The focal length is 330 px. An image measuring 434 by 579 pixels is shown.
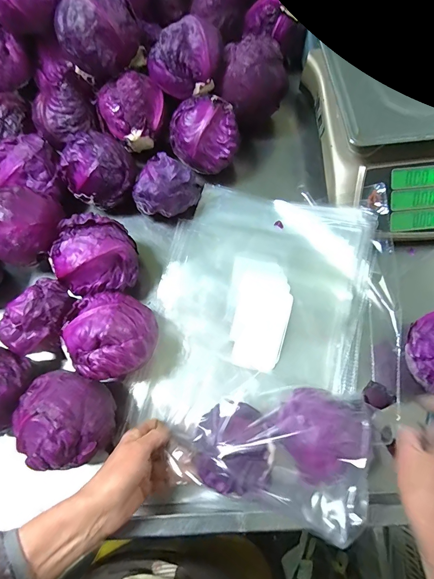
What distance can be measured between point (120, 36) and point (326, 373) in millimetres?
542

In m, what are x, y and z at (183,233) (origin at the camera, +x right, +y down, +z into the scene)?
(-0.051, -0.086, 0.499)

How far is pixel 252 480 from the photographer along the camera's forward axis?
333 mm

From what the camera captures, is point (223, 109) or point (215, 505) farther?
point (223, 109)

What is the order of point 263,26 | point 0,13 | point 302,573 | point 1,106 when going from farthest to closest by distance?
point 302,573
point 263,26
point 1,106
point 0,13

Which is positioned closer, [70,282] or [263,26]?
[70,282]

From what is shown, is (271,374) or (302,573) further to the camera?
(302,573)

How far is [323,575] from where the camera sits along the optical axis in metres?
1.001

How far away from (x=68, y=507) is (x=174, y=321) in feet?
0.782

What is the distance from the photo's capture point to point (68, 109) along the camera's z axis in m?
0.475

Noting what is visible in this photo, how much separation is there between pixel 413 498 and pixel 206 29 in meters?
0.601

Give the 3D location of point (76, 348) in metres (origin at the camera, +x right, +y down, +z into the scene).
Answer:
(-0.158, 0.066, 0.367)

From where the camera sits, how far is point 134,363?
14.99 inches

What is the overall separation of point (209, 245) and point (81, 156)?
8.34 inches

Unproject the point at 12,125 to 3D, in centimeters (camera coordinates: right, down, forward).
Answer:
(-31.2, -25.0, 49.8)

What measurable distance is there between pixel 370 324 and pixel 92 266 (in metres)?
0.386

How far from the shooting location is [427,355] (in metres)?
0.375

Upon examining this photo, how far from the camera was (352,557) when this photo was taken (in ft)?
3.297

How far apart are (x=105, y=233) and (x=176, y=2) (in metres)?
0.482

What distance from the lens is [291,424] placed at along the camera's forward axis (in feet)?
1.116

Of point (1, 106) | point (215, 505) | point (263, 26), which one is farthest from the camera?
point (263, 26)

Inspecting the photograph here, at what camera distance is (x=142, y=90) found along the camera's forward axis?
18.84 inches

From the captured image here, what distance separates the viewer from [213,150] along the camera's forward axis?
489mm
